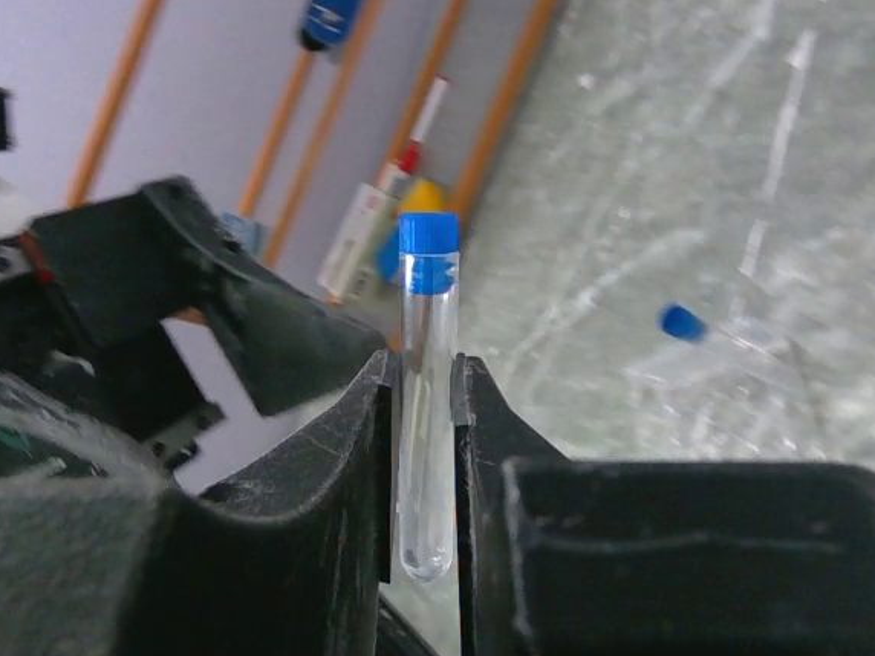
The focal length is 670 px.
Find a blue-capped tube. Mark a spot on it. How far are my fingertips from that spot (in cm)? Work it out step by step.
Where the fingertips would meet: pixel (433, 372), depth ~ 14.9 cm
Blue-capped tube: pixel (426, 230), depth ~ 14.0 cm
Forward = object depth - fingertip depth = 14.0 - 14.9 = -0.9 cm
Right of the fingertips ~ -0.1 cm
Down from the fingertips ~ -3.1 cm
Distance = sqrt(forward**2 + right**2 + down**2) = sqrt((-0.9)**2 + (-0.1)**2 + (-3.1)**2) = 3.2 cm
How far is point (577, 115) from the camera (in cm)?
51.3
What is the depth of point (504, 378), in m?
0.488
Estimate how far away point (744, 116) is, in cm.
38.5
